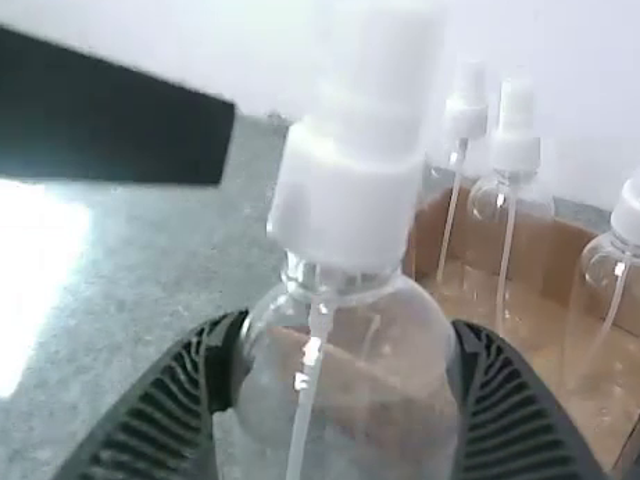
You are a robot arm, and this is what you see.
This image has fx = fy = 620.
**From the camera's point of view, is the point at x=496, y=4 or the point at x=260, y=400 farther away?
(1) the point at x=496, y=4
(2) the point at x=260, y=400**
(1)

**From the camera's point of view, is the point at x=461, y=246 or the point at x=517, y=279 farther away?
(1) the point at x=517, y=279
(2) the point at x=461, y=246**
(2)

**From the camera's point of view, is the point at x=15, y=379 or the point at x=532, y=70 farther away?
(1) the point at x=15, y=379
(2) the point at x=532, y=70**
(2)

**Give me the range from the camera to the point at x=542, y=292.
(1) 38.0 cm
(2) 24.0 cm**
(1)

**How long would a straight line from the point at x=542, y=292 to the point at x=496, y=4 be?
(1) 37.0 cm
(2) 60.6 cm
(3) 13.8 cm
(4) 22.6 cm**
(4)

